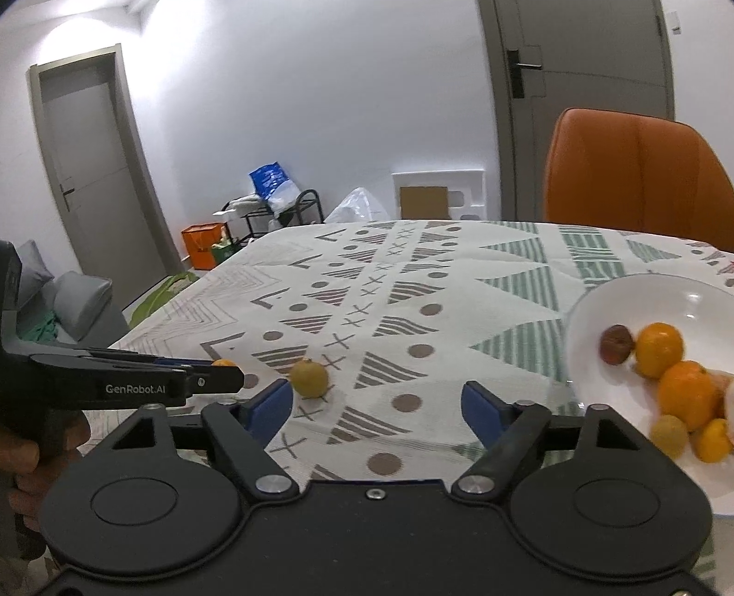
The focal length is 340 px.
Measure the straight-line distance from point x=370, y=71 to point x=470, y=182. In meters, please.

roughly 0.735 m

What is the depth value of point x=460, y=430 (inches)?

roughly 7.2 in

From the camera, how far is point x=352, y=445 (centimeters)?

roughly 19.0 cm

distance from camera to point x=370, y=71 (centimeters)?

roughly 141.4 cm

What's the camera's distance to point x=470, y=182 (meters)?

roughly 1.520 m

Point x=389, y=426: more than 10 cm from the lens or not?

yep

